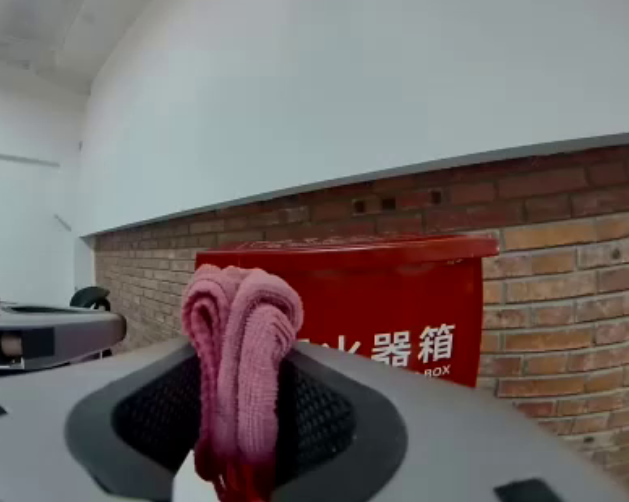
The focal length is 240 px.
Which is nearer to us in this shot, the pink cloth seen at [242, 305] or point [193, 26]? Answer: pink cloth seen at [242, 305]
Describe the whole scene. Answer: A folded pink cloth stands upright at the gripper, whose grey and black parts fill the bottom of the view. Behind it is a red box with white Chinese characters, set against a brick wall with a plain white surface above. Another grey device is partly visible at the left edge.
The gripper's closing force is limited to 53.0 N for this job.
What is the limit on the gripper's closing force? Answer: The closing force is limited to 53.0 N.
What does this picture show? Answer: A gripper's camera view shows a rolled or folded pink cloth in front of a red box with white Chinese lettering, with a brick and white wall behind.
